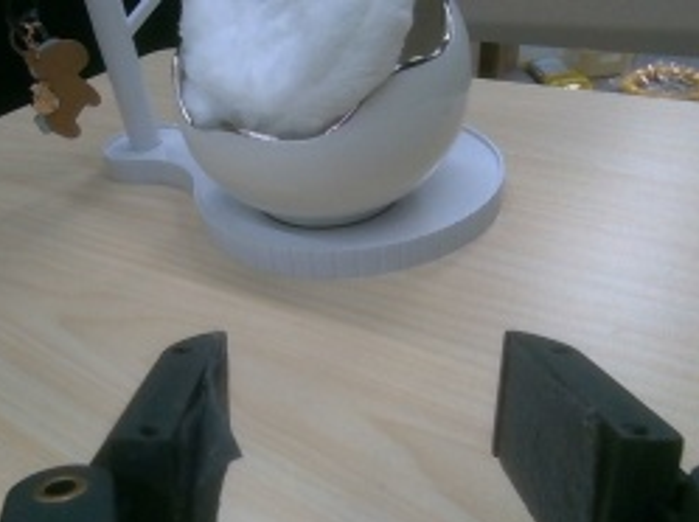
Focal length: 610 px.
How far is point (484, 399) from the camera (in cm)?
21.9
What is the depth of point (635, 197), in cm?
31.1
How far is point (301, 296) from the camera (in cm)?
27.7
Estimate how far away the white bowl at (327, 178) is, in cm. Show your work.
True size ≈ 11.4 cm
Opposite edges: (226, 187), (470, 73)
Size in pixels = √((470 - 226)² + (187 - 73)²) = 269 px
Distance = focal length · true size / size in pixels = 610 · 11.4 / 269 = 25.9 cm
